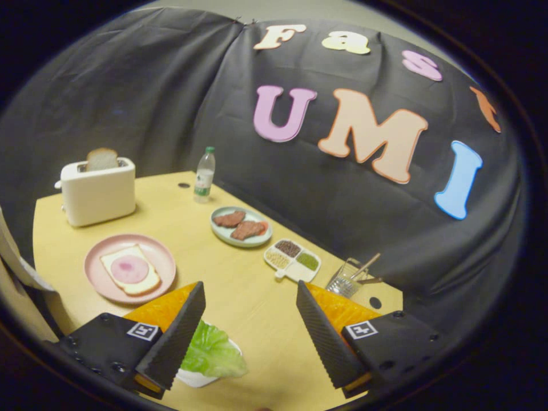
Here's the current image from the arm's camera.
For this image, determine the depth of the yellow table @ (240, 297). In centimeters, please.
36.9 cm
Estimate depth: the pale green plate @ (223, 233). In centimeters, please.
56.8 cm
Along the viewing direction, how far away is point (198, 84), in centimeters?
75.1 cm
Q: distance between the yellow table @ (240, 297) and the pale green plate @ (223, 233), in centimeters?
25.7 cm
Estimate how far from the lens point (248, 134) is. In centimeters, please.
79.8 cm
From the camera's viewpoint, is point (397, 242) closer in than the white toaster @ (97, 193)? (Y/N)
N
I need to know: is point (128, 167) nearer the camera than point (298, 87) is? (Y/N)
Y
